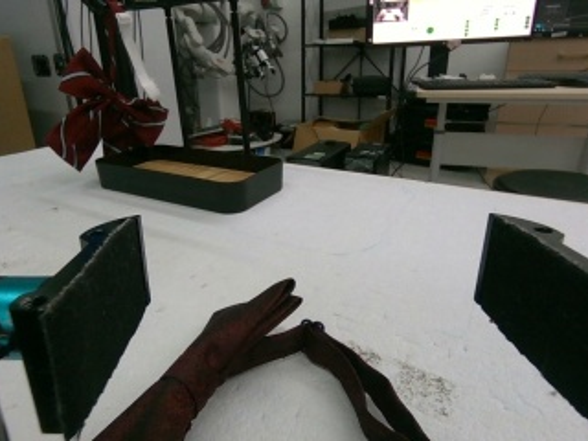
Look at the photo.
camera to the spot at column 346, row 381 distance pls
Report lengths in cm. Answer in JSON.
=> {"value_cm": 17.1}
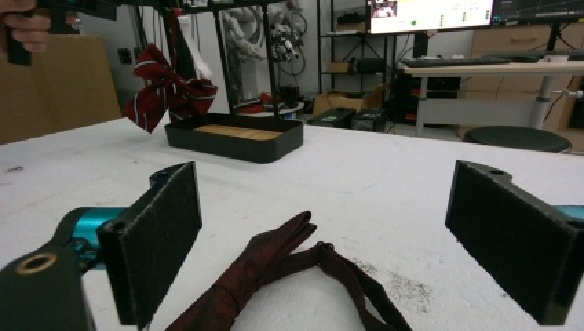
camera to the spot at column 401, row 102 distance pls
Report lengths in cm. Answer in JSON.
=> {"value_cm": 278.7}
